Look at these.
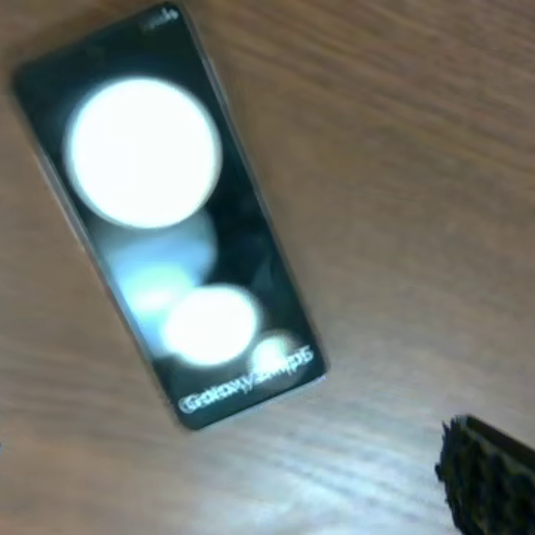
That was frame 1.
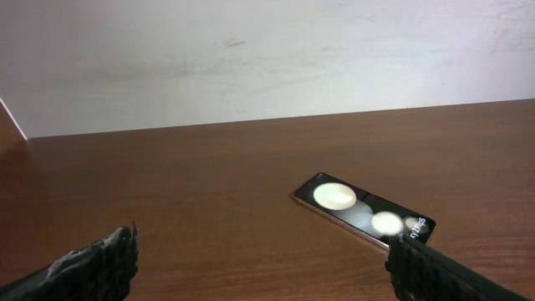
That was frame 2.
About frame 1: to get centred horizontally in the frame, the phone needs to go right.
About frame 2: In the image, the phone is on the right.
